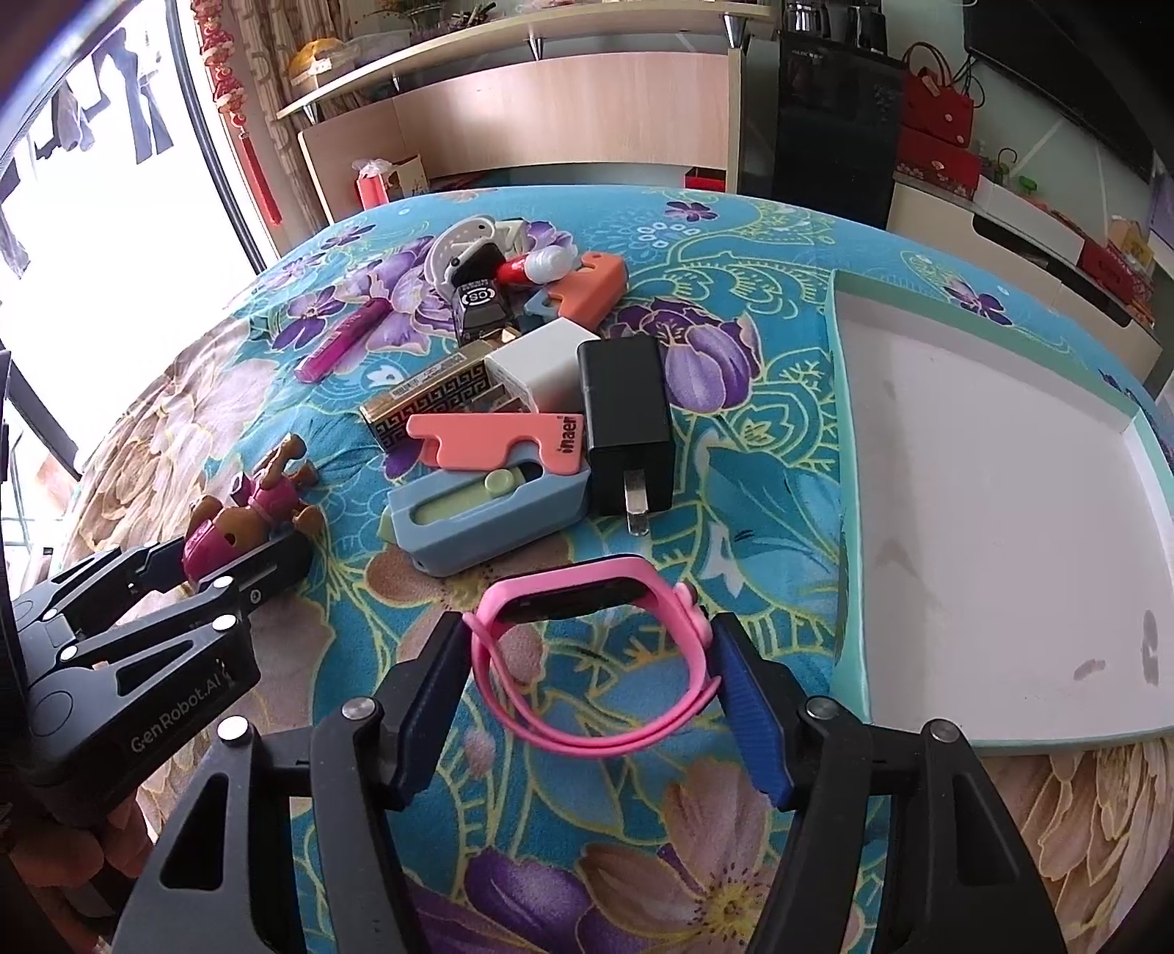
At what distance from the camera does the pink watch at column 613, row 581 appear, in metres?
0.109 metres.
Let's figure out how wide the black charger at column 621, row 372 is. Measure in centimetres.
2.5 centimetres.
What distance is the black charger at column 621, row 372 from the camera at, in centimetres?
14.3 centimetres.
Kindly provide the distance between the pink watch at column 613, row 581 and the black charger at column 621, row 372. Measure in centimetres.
7.1 centimetres.
